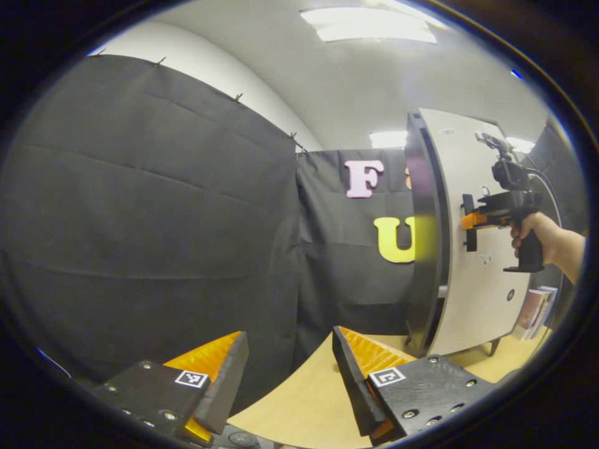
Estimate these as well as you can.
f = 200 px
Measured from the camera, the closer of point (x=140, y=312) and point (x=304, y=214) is point (x=140, y=312).
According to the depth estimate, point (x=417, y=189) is 0.66 meters from the camera.
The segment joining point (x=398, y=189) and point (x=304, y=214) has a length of 0.70 meters.
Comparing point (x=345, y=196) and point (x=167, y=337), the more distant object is point (x=345, y=196).
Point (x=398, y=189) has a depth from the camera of 1.26 meters.
